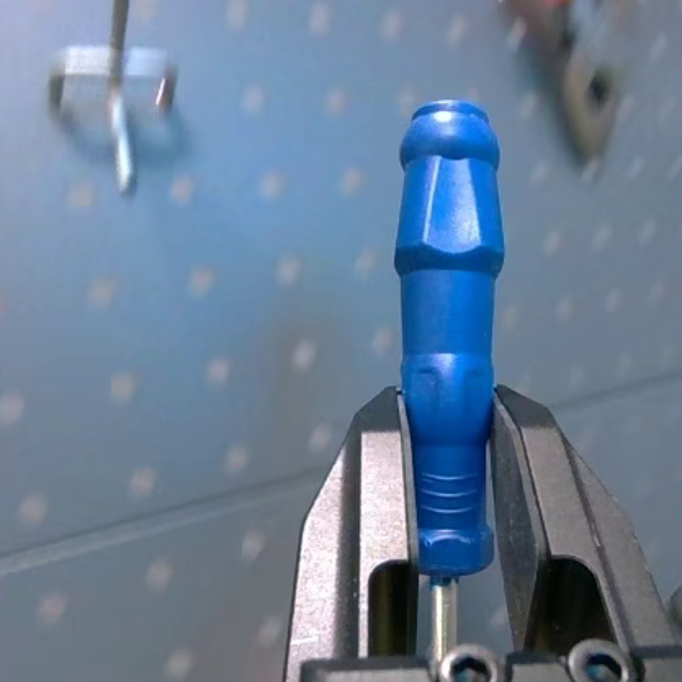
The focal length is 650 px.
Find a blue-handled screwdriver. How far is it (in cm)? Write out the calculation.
Position in the image: (448, 341)
Edges: (403, 379), (493, 379)
Apparent span = 493 − 403 = 90 px
Real span ≈ 2.5 cm
Depth = focal length × real span / apparent span = 650 × 2.5 / 90 = 18.1 cm
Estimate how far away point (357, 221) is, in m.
0.205
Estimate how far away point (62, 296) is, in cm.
17.0
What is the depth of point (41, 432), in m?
0.166
